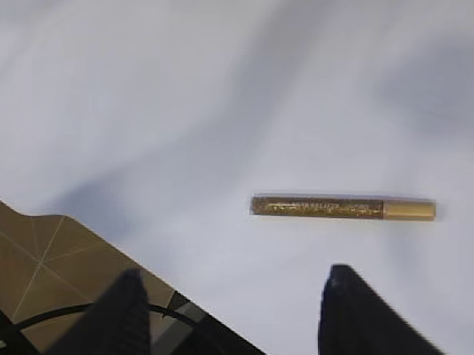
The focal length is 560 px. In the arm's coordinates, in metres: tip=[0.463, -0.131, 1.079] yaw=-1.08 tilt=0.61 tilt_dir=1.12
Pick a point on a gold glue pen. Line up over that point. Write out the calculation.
Gold glue pen: at (343, 207)
Going straight down, the gripper lands at: (380, 220)
Error right in the image ~ -0.025 m
Error up in the image ~ 0.009 m
Image right, in the arm's axes = (cos(yaw), sin(yaw)) = (cos(-1.08), sin(-1.08)) = (0.471, -0.882)
Image up, in the arm's axes = (-sin(yaw), cos(yaw)) = (0.882, 0.471)
Move = error right * image right + error up * image up = -0.025 * (0.471, -0.882) + 0.009 * (0.882, 0.471) = (-0.004, 0.026) m
New position = tip + move = (0.463, -0.131) + (-0.004, 0.026) = (0.459, -0.105) m
Length of the move = sqrt((-0.004)**2 + 0.026**2) = 0.026 m
Lined up before moving (within 0.02 m)? 0.026 >= 0.02, so no
